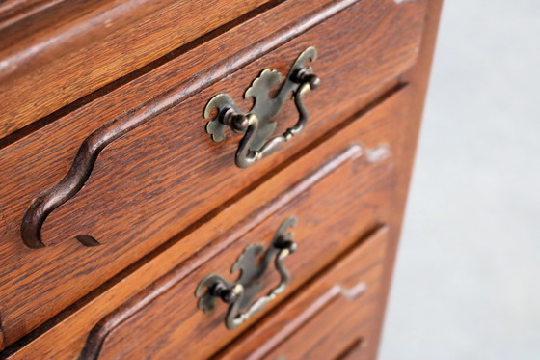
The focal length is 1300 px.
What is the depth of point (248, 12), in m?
0.774
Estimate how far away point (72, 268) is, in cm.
77.5
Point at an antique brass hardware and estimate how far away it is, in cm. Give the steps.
Pixel: (263, 111)
Endpoints: (215, 141), (316, 55)
Apparent span = √((316 - 215)² + (141 - 55)²) = 133 px
True span ≈ 8.3 cm
Distance from the camera = focal length × true span / apparent span = 1300 × 8.3 / 133 = 81.1 cm
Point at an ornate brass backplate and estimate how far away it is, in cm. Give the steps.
Pixel: (249, 279)
Endpoints: (204, 312), (295, 223)
Apparent span = √((295 - 204)² + (312 - 223)²) = 127 px
True span ≈ 8.9 cm
Distance from the camera = focal length × true span / apparent span = 1300 × 8.9 / 127 = 91.1 cm
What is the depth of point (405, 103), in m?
0.956
